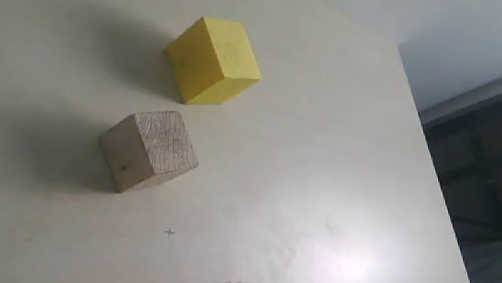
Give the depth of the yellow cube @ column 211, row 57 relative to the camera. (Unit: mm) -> 409 millimetres
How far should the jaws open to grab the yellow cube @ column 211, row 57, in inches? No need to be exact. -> 3 inches
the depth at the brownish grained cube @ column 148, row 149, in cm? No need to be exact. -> 33 centimetres
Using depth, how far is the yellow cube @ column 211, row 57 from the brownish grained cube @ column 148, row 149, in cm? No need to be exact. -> 13 centimetres
